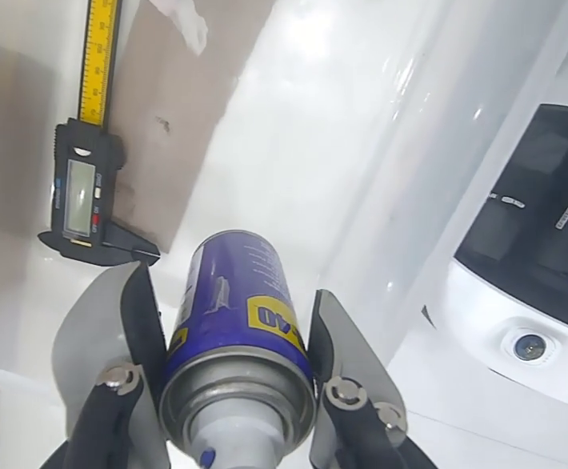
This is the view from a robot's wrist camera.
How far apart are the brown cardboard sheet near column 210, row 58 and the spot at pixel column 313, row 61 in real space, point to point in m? Around 0.052 metres, point to point.
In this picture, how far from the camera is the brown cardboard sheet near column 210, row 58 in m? The camera is 0.204 metres from the brown cardboard sheet near column 210, row 58.
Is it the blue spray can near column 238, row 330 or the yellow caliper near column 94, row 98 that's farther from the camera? My answer is the yellow caliper.
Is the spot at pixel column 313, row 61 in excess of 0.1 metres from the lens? Yes.
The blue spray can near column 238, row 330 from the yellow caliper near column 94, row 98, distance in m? I'd say 0.158 metres.
